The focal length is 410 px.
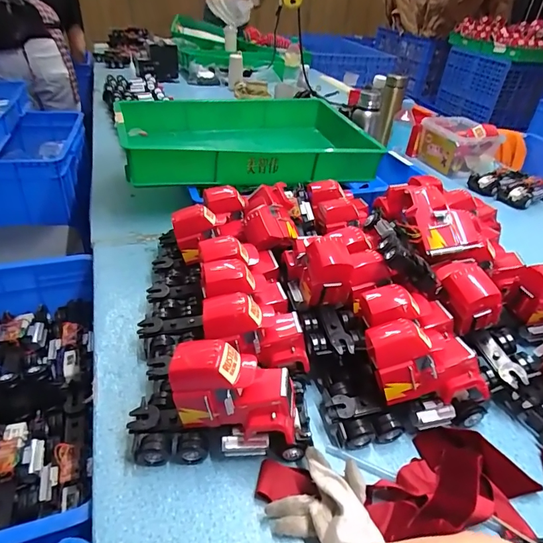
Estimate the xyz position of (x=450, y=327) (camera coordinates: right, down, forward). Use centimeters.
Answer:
(23.4, 7.4, 53.3)

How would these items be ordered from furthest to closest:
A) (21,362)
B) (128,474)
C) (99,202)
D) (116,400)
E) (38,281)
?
(99,202) → (38,281) → (21,362) → (116,400) → (128,474)

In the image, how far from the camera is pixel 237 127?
3.477 ft

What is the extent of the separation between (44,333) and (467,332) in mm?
686

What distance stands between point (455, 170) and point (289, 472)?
1.024 meters

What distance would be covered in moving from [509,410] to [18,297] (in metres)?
0.799

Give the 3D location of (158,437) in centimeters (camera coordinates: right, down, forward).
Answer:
(-11.8, 17.4, 42.5)

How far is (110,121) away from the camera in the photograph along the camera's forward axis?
1341 mm

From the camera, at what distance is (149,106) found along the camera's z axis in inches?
37.28

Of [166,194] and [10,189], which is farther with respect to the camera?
[10,189]

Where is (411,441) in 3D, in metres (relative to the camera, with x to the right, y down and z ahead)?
(0.164, 0.199, 0.476)

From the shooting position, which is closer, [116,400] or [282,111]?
[116,400]

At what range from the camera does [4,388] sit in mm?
608

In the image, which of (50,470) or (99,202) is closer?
(50,470)

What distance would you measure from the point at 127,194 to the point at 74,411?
0.509m

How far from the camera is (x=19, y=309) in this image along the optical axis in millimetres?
741

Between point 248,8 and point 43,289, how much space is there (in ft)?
7.912

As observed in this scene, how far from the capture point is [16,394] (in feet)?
1.996

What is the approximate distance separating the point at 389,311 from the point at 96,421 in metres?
0.367

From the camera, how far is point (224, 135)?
3.485ft

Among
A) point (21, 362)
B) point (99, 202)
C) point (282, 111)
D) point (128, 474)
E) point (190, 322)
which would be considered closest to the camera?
point (128, 474)

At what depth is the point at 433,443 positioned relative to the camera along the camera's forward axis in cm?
47.4

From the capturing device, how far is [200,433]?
1.417ft
